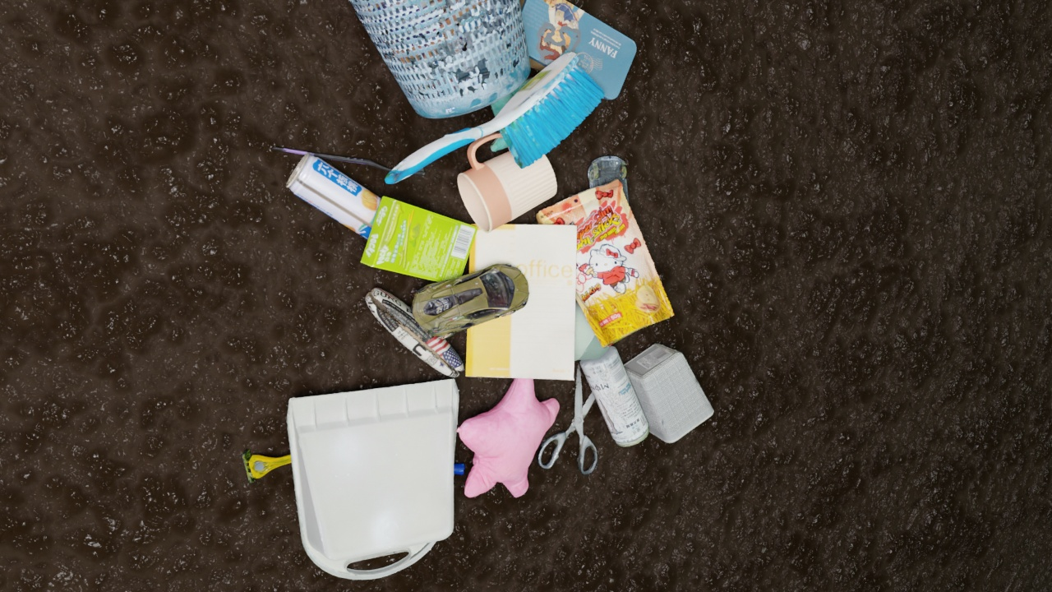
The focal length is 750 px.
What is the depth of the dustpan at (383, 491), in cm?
101.7
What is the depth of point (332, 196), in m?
0.898
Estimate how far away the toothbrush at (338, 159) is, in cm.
93.7
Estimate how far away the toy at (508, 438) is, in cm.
104.9
